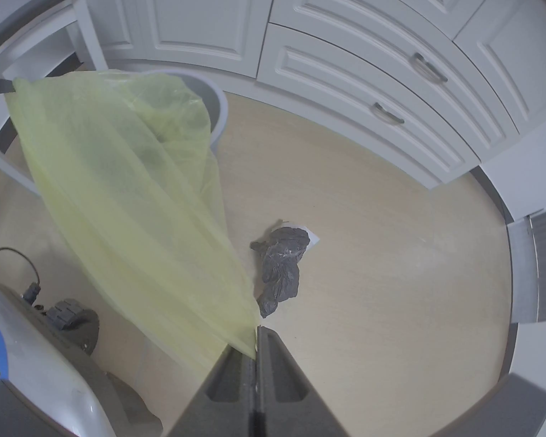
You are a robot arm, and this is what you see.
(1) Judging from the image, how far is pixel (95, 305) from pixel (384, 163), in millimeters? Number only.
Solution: 977
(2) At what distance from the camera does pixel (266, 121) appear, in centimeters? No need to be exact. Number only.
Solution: 55
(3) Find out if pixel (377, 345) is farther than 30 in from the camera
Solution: No
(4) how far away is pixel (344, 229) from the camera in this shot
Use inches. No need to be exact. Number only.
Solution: 19
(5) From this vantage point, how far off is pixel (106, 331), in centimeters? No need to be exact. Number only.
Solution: 26
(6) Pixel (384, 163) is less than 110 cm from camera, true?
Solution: Yes
